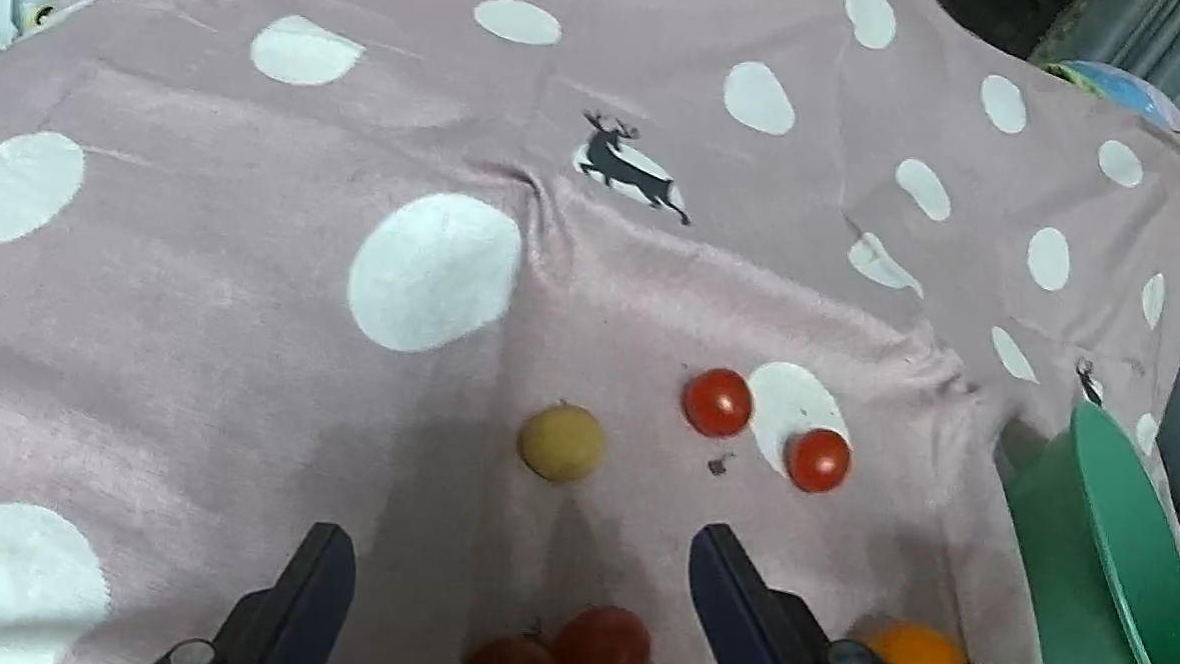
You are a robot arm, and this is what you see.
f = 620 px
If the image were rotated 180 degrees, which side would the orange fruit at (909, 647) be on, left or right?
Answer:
left
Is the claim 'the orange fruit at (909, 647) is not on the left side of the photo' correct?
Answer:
yes
